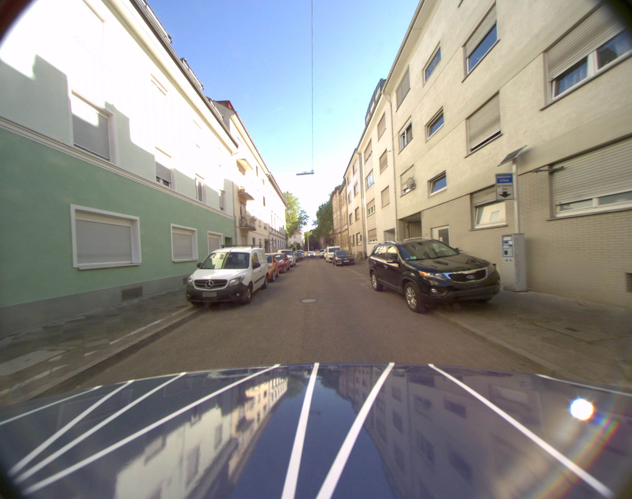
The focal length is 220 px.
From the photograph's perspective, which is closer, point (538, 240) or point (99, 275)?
point (538, 240)

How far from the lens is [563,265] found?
5.27 meters

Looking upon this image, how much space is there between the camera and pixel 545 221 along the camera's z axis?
563cm

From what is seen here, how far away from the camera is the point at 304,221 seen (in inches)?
2459

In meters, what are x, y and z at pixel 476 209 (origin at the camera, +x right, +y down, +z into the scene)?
(5.79, -1.53, 8.10)

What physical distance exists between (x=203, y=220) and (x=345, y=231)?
29425mm

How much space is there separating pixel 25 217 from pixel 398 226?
1586cm

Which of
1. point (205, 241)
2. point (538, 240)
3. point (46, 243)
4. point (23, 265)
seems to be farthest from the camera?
point (205, 241)

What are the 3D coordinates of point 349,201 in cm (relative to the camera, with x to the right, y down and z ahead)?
(477, -757, 3311)

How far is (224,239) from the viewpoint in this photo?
50.4ft

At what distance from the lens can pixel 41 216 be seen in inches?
198

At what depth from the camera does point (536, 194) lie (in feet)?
19.1

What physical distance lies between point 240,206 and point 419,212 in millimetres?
14197

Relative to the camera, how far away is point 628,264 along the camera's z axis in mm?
4176

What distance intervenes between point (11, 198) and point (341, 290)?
29.4ft

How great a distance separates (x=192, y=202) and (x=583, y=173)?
13819 millimetres

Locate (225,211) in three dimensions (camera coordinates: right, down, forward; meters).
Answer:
(-6.55, -2.93, 15.89)

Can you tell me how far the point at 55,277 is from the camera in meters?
5.24

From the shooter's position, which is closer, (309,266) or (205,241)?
(205,241)

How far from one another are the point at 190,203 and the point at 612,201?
46.3ft

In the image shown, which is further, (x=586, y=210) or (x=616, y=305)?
(x=586, y=210)

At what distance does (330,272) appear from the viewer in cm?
1579

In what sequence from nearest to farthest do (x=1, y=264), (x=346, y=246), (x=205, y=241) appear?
(x=1, y=264), (x=205, y=241), (x=346, y=246)
